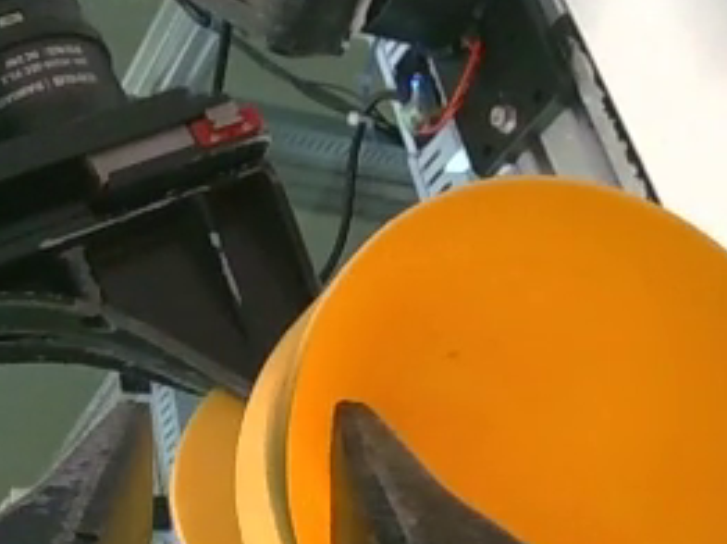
Operator: From where this photo was taken, how far away is point column 201, row 26?
Robot: 879 mm.
Operator: Would you say point column 473, row 270 lies more than 120 mm from where the camera is?
Robot: Yes.
Operator: what is distance of point column 536, row 456 to the camera
Robot: 173 mm.
